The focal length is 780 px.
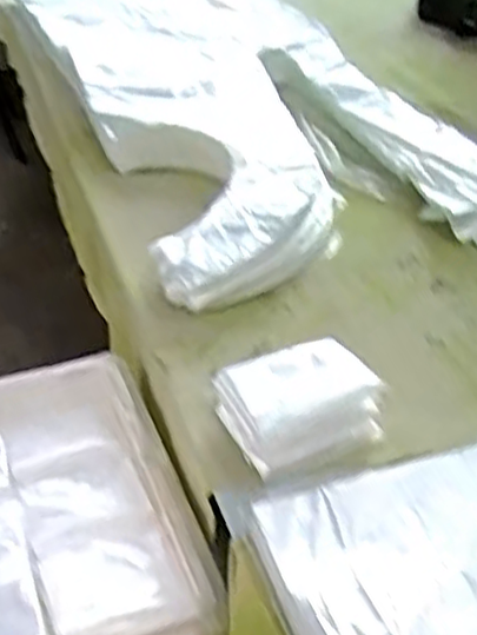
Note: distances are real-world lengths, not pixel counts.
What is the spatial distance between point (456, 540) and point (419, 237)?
351 mm

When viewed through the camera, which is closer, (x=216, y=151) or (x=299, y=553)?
(x=299, y=553)

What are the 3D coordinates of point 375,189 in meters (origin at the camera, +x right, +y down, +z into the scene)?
(0.132, -0.123, 0.768)

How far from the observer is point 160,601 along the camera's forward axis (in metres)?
0.461

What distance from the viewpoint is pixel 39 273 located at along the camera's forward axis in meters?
1.867

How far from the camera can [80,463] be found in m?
0.561

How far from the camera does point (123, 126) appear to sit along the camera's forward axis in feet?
2.655

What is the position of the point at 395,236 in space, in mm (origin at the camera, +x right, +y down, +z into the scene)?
(139, -71, 698)

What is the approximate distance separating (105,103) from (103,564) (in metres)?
0.550

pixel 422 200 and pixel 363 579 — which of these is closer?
pixel 363 579

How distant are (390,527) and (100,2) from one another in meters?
0.874

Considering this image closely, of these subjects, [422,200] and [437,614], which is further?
[422,200]

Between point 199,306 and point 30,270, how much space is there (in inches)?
53.31

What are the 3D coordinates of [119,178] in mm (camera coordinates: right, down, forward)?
(-117, -135, 802)

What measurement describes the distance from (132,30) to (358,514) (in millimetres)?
843

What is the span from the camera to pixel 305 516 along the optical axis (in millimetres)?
417

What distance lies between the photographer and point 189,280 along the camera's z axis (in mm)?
598

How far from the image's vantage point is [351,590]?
38.1cm

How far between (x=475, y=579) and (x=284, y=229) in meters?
0.330

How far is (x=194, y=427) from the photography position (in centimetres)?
52.4

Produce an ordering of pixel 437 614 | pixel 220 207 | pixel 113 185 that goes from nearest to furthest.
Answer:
pixel 437 614, pixel 220 207, pixel 113 185

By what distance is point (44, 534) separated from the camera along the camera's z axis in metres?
0.512

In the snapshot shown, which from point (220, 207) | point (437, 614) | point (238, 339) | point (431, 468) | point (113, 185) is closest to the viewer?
point (437, 614)
